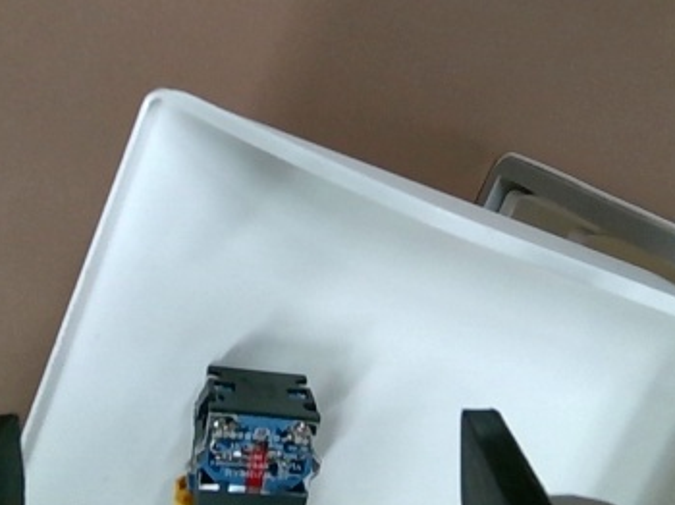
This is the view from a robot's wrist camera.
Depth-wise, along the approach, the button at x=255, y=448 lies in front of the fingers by 4.9 centimeters.
